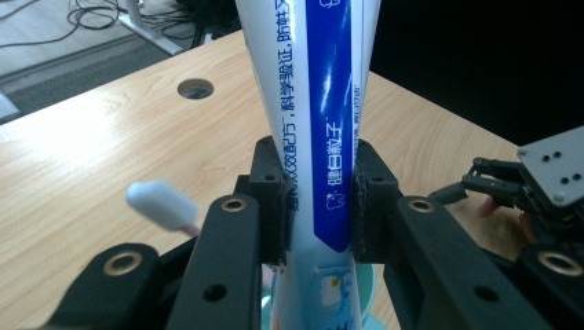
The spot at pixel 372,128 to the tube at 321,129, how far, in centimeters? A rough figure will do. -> 35cm
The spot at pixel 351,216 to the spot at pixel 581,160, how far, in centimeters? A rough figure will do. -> 23cm
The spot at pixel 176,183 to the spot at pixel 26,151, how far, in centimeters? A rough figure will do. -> 16cm
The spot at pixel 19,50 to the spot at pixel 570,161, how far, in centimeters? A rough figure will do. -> 190cm
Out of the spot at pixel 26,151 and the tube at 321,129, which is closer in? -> the tube at 321,129
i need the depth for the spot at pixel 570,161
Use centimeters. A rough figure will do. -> 22cm
